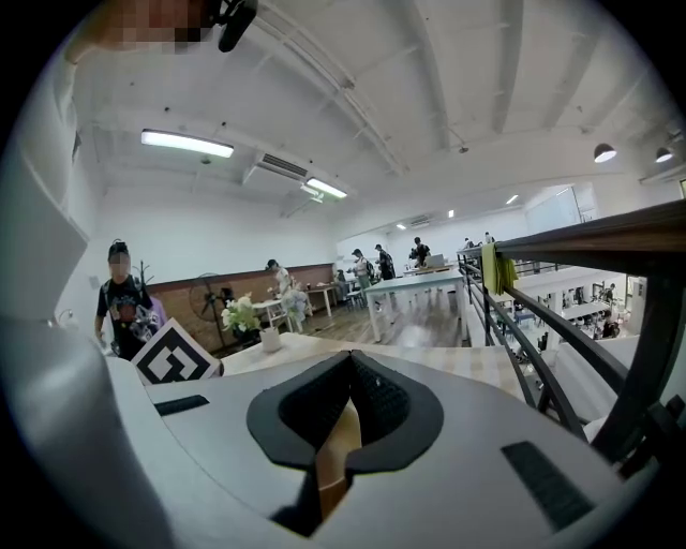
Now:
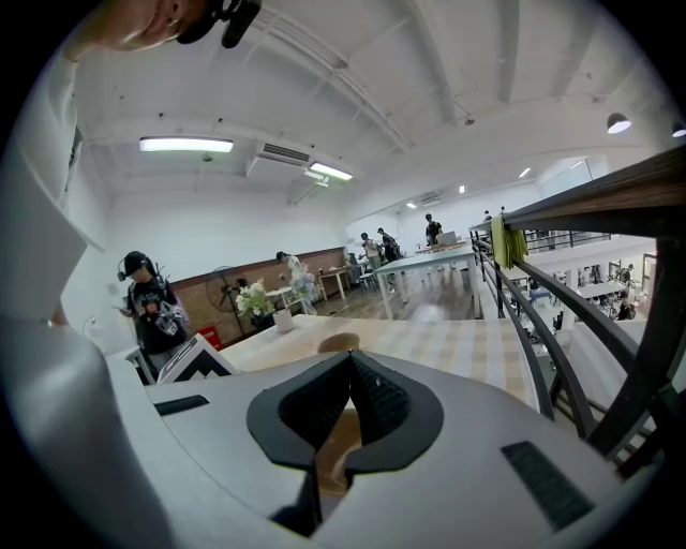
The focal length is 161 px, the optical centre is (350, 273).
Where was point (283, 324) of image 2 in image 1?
[270, 343]
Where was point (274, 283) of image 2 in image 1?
[260, 295]
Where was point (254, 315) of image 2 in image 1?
[238, 329]
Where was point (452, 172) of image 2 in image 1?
[443, 197]
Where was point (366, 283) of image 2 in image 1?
[353, 301]
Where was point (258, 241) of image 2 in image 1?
[248, 250]
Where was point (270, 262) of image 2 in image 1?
[258, 273]
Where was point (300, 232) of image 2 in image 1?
[291, 245]
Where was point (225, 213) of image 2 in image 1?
[217, 219]
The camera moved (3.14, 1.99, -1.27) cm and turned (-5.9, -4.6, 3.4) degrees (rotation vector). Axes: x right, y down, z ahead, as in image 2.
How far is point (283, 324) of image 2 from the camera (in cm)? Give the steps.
Same point in image 1: (270, 343)
Lens distortion: too large to triangulate
Depth by eye ≈ 69.1 cm
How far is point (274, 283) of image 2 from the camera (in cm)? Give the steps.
Same point in image 1: (260, 295)
Lens distortion: too large to triangulate
Depth by eye ≈ 328.6 cm
